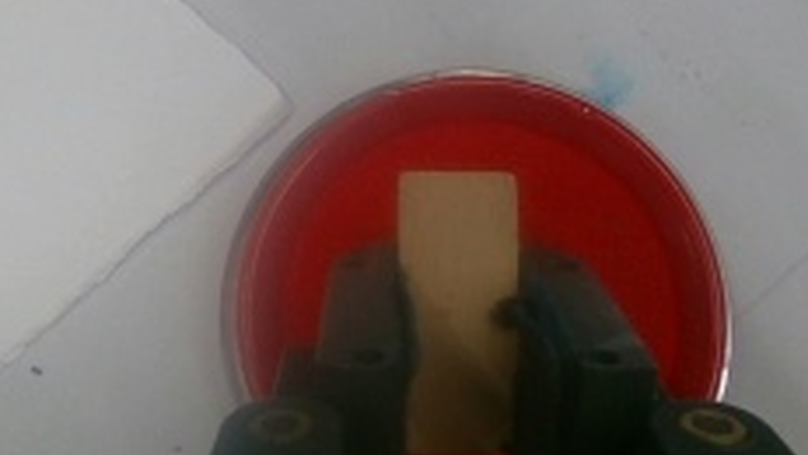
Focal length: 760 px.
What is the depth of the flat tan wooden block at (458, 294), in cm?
9.2
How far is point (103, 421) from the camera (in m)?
0.124
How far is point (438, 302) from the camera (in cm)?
9.3
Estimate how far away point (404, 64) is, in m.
0.138
